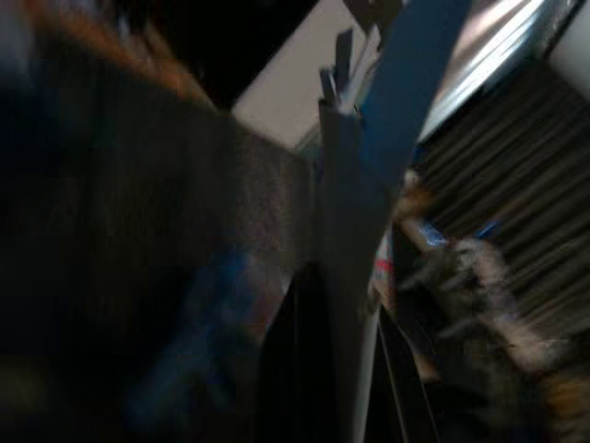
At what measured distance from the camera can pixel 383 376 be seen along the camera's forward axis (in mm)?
69

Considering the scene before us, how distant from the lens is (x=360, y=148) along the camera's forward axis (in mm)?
68

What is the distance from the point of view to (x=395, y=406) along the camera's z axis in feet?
0.22
